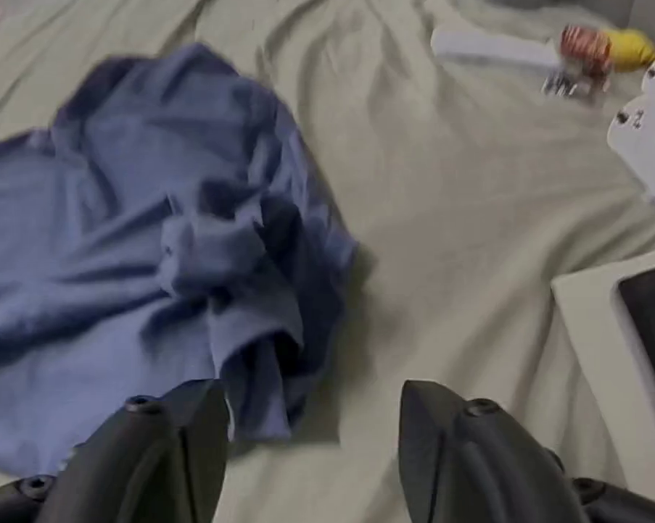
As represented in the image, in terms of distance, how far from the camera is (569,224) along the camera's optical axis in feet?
0.865

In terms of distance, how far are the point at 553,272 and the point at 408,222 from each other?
102mm

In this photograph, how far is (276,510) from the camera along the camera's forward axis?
17.3 cm

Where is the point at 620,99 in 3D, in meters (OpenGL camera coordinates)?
(0.328, 0.169, -0.359)

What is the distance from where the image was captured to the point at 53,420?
0.187 m

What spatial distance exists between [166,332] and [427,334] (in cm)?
14.1

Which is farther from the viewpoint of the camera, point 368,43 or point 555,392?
point 368,43

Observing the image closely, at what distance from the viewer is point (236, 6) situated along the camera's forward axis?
0.485 meters

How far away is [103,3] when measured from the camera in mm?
554

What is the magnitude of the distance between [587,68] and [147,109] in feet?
1.503

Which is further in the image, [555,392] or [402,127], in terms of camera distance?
[402,127]

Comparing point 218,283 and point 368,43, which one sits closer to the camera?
point 218,283

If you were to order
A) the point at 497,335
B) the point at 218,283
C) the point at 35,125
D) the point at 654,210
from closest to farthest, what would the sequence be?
the point at 218,283, the point at 497,335, the point at 654,210, the point at 35,125

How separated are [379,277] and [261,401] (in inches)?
4.00

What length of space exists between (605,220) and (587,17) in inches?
17.35

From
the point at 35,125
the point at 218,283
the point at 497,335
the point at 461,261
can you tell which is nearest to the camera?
the point at 218,283

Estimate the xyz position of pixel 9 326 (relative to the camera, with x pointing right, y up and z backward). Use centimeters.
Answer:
(-19.5, -4.6, -20.5)

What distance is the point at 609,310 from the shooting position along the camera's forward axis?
22.6cm

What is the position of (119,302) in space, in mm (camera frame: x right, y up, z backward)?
(-120, -26, -220)

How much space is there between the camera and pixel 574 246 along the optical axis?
254 mm

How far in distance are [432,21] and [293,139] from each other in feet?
0.966

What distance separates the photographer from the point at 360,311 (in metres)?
0.232

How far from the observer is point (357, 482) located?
0.592ft
